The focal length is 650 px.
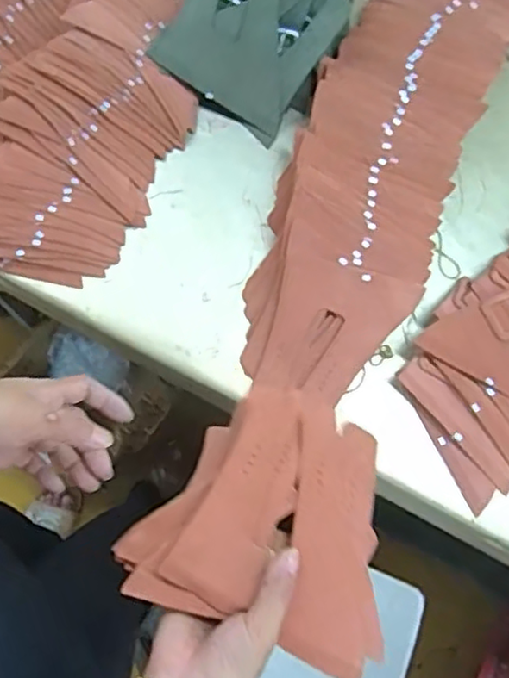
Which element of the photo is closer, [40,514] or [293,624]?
[293,624]

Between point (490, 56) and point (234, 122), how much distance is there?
0.30m

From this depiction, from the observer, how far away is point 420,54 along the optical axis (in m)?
0.72

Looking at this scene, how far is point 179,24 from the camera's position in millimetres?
682

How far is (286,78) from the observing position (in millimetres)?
711

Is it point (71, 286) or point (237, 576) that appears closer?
point (237, 576)

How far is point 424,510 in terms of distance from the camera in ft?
2.27

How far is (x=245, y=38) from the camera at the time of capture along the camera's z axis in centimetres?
68.9

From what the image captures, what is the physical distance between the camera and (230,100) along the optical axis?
72.0 centimetres

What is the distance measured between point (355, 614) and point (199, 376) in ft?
0.92

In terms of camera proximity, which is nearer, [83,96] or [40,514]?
[83,96]

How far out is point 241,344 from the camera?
27.20 inches

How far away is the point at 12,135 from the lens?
0.63 meters

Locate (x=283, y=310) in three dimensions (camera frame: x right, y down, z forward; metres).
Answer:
(0.028, -0.031, 0.669)

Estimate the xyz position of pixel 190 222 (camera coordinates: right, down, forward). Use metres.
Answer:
(-0.072, -0.131, 0.711)

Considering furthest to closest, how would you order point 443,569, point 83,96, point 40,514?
point 443,569 → point 40,514 → point 83,96

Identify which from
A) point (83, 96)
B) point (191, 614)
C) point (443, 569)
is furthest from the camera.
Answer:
point (443, 569)

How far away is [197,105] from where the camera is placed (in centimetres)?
72.4

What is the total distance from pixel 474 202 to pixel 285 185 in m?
0.22

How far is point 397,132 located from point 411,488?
37.2cm

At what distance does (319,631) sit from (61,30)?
0.60m

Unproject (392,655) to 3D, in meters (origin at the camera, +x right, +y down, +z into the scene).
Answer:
(0.164, 0.381, 0.842)

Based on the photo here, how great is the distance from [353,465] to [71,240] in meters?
0.37
